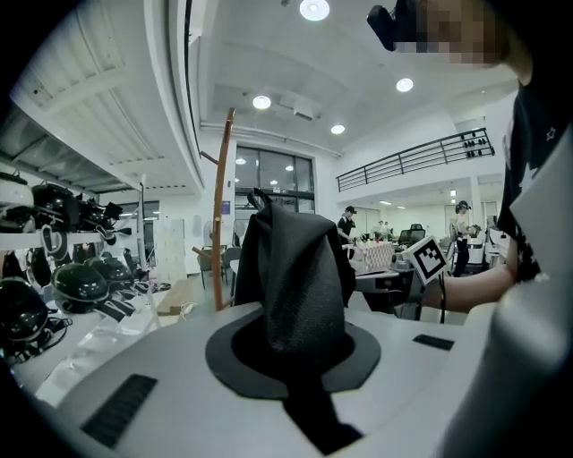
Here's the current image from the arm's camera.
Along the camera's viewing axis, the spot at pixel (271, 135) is 465.5 cm out.
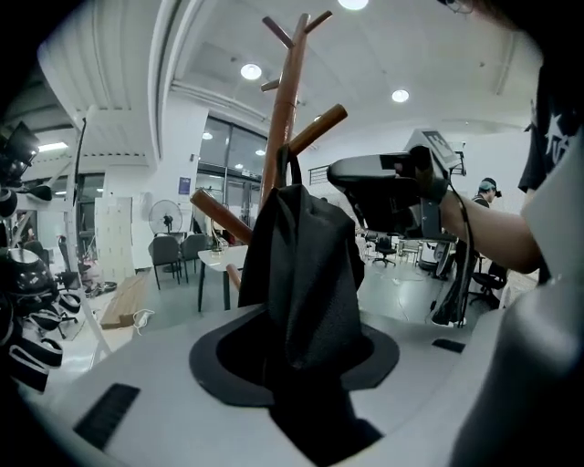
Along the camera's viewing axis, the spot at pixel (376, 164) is 13.0 cm out.
